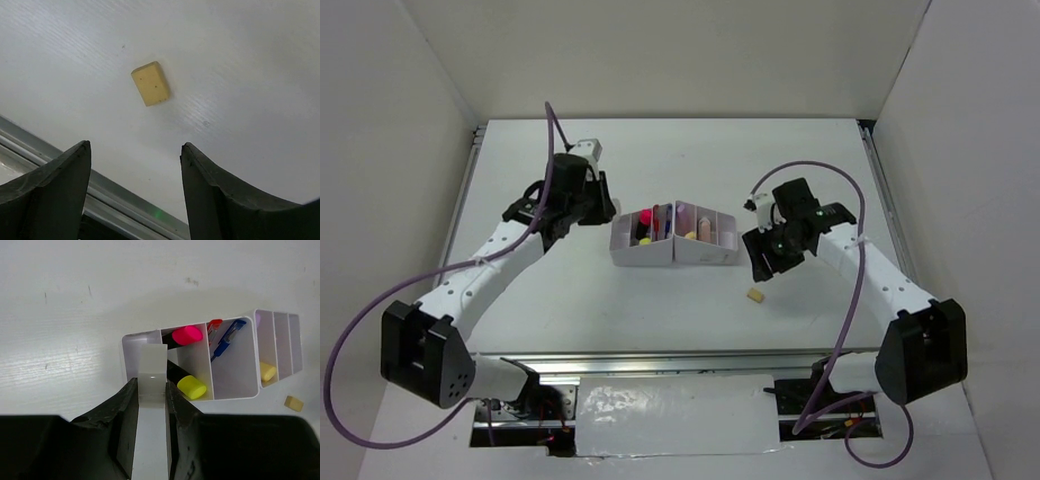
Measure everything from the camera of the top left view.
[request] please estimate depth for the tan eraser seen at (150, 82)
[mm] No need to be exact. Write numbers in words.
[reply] two hundred twenty-five millimetres
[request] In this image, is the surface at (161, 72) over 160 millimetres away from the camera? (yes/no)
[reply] yes
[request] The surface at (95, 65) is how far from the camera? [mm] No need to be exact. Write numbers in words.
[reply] two hundred thirty-six millimetres
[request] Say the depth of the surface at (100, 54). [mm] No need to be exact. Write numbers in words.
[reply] two hundred thirty-one millimetres
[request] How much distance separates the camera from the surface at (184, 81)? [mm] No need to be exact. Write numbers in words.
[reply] two hundred thirty-four millimetres
